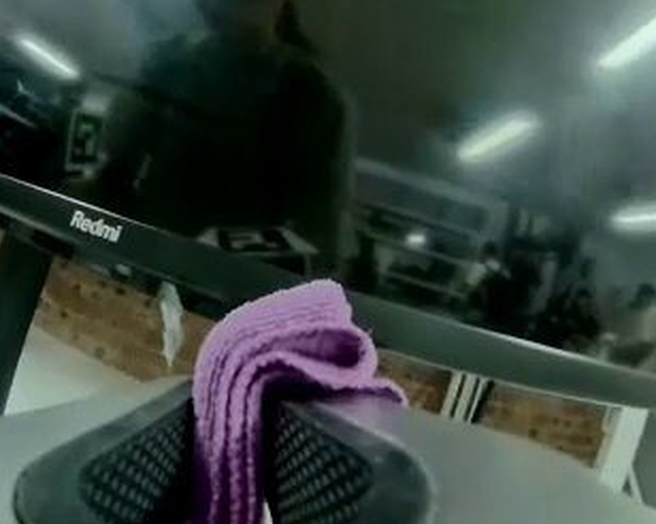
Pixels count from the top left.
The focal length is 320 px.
From the lens, the spot at pixel (52, 435) is about five centimetres away.
The spot at pixel (158, 407) is at a depth of eight centimetres.
The spot at pixel (326, 416) lies at a distance from the spot at pixel (79, 437) of about six centimetres.
Seen from the camera, the spot at pixel (79, 437) lies at a depth of five centimetres.
In the comparison between the spot at pixel (135, 420) and the cloth at (243, 433), the closer to the camera is the spot at pixel (135, 420).
The Euclidean distance from the spot at pixel (52, 435) to the cloth at (243, 433) measures five centimetres.
Relative to the camera, the spot at pixel (326, 416) sits at a depth of eight centimetres.
